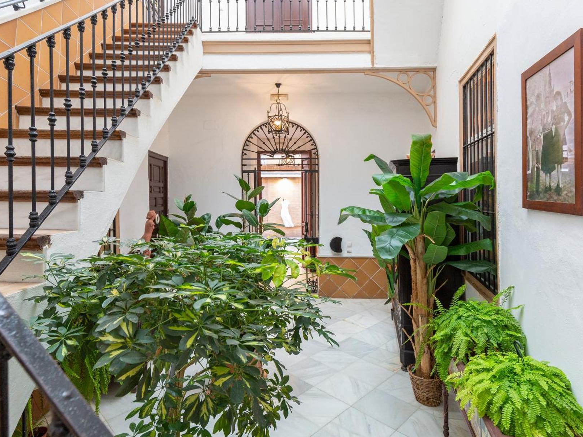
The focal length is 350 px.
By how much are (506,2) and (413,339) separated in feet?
8.01

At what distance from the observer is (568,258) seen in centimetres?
153

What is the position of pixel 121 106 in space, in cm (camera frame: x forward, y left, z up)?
(229, 117, 77)

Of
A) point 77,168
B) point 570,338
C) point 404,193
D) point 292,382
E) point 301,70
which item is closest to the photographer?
point 570,338

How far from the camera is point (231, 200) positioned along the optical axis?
5.39 metres

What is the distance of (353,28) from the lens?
4448 mm

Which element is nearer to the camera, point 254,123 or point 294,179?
point 254,123

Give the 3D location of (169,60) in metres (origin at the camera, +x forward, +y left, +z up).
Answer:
(3.04, 1.11, 1.43)

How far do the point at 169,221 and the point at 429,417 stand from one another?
85.1 inches

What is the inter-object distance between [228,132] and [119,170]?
3504 mm

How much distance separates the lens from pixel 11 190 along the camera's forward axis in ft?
4.54

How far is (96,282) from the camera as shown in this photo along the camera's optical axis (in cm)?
130

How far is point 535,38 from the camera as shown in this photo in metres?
1.78

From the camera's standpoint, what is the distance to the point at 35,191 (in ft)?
4.76

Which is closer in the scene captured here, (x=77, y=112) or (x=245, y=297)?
(x=245, y=297)

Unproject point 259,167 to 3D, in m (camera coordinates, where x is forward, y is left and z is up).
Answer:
(5.52, 0.52, 0.82)

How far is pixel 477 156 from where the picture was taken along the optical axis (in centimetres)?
283

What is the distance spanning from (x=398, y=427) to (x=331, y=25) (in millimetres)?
5002

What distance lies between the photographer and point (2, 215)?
170 cm

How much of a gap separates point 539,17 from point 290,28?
325cm

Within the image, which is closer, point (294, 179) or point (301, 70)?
point (301, 70)

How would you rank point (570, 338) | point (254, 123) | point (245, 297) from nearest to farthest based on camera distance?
point (245, 297), point (570, 338), point (254, 123)

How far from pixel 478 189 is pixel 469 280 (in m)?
0.87
